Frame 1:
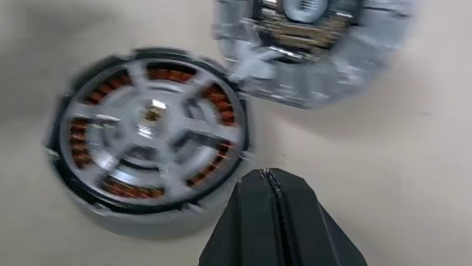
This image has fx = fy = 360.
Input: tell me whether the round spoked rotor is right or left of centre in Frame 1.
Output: left
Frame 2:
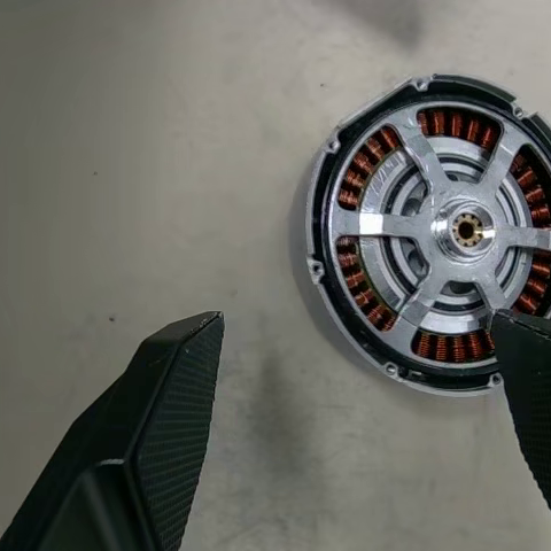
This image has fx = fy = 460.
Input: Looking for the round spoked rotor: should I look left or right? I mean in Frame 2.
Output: right
